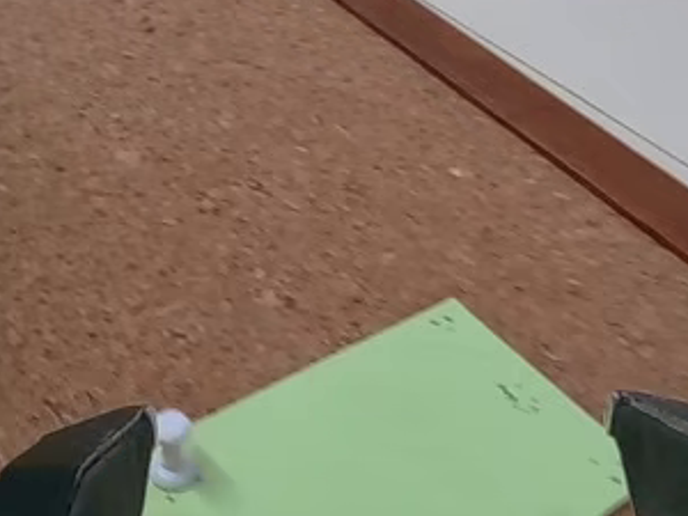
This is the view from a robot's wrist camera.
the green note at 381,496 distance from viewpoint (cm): 14.5
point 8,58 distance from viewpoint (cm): 22.8
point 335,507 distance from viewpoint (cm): 14.2
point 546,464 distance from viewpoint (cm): 15.2
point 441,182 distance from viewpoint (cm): 20.5
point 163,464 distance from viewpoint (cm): 14.1
